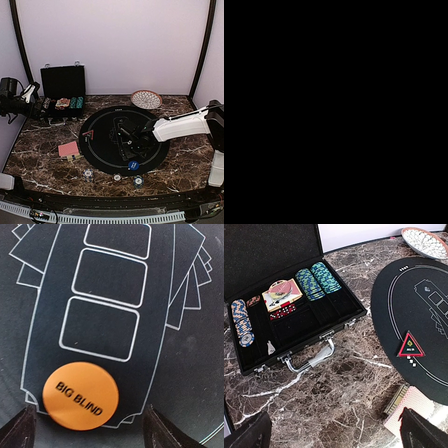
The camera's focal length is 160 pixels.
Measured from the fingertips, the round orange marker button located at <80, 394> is 0.6in away.
